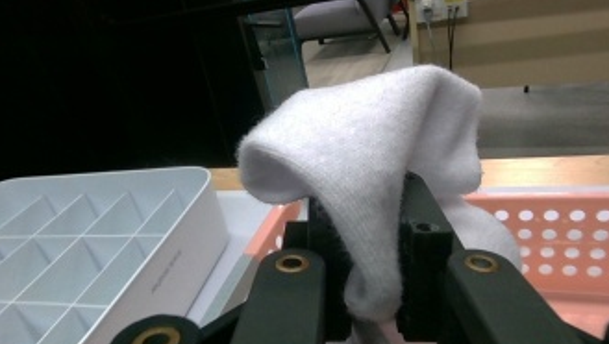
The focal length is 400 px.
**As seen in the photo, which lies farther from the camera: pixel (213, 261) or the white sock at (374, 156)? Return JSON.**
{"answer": "pixel (213, 261)"}

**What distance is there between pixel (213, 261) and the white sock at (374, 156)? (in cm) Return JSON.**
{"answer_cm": 33.9}

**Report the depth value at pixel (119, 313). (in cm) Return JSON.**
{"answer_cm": 27.0}

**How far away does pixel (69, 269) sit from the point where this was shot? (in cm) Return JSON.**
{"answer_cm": 37.8}

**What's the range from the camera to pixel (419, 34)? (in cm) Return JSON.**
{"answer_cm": 140.8}

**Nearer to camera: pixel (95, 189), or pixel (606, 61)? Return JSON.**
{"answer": "pixel (95, 189)"}

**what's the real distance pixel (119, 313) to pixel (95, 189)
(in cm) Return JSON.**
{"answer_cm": 23.7}

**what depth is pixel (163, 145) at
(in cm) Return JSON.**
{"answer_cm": 160.7}

